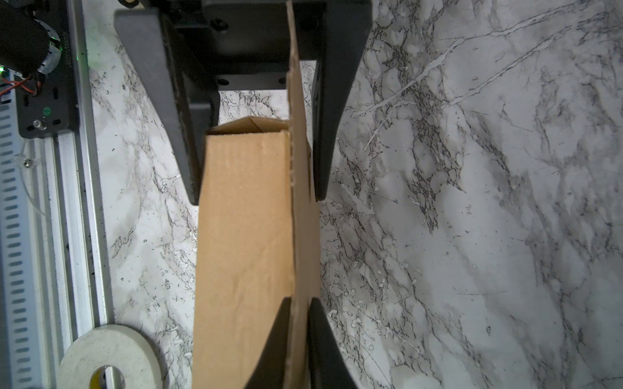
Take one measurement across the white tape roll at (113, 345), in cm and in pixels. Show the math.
Real size: about 10.7 cm
Opposite edges: (64, 356), (155, 356)
Size in pixels = 155 - 64 = 91 px
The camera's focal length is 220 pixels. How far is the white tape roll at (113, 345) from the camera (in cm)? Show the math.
Depth = focal length * real size / size in pixels = 220 * 10.7 / 91 = 25.9 cm
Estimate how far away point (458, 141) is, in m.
0.250
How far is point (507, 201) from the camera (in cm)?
24.2
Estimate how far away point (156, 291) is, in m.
0.259
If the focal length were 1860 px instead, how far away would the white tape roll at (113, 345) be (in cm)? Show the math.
Depth = focal length * real size / size in pixels = 1860 * 10.7 / 91 = 218.7 cm
